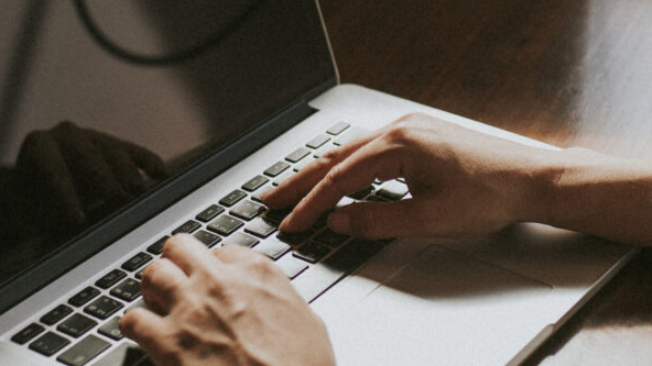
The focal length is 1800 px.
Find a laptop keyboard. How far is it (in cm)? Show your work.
Position in the image: (213, 226)
Endpoints: (41, 355), (399, 179)
Apparent size = √((399 - 41)² + (355 - 179)²) = 399 px
Real size ≈ 21.8 cm
Distance from the camera = focal length · real size / apparent size = 1800 · 21.8 / 399 = 98.3 cm
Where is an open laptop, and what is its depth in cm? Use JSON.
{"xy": [110, 112], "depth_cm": 103.0}
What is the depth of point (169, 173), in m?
1.043
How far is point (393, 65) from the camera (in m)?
1.183
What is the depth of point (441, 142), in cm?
101.8
